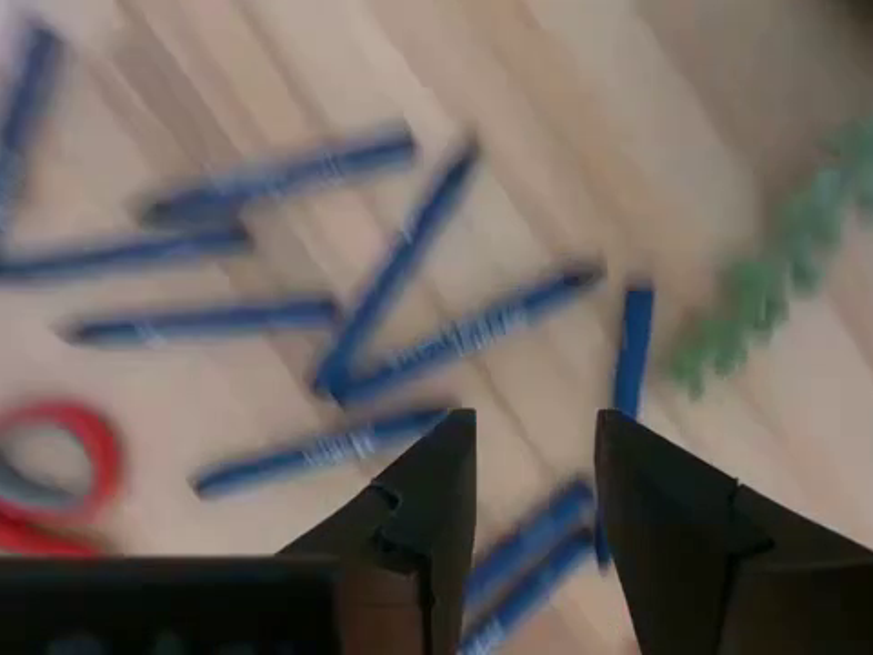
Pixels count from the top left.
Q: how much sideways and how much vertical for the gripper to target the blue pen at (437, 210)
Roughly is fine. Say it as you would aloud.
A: two centimetres left and three centimetres up
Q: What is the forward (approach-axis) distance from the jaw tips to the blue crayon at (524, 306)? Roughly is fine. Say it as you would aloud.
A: seven centimetres
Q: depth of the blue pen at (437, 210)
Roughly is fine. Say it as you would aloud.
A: seventeen centimetres
